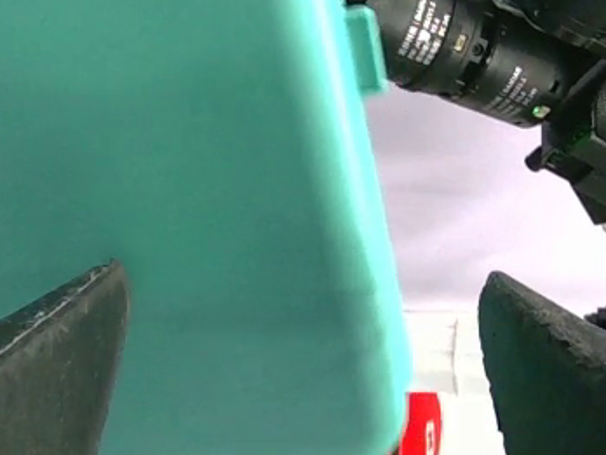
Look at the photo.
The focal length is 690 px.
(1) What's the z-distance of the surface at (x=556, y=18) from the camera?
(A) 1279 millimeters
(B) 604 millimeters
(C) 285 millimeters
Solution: (C)
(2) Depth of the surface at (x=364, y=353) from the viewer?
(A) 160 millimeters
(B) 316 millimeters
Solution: (A)
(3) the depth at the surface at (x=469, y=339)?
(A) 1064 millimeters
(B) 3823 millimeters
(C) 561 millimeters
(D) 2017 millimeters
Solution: (C)
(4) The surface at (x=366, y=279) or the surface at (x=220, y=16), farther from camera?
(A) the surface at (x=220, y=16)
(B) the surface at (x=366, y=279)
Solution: (B)
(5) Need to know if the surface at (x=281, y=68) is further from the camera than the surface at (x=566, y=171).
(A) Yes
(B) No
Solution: (B)
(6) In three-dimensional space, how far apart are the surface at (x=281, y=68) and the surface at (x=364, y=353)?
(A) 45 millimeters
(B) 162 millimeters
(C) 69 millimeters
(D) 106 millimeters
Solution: (C)
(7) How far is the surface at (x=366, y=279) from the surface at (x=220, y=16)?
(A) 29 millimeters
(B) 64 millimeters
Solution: (B)
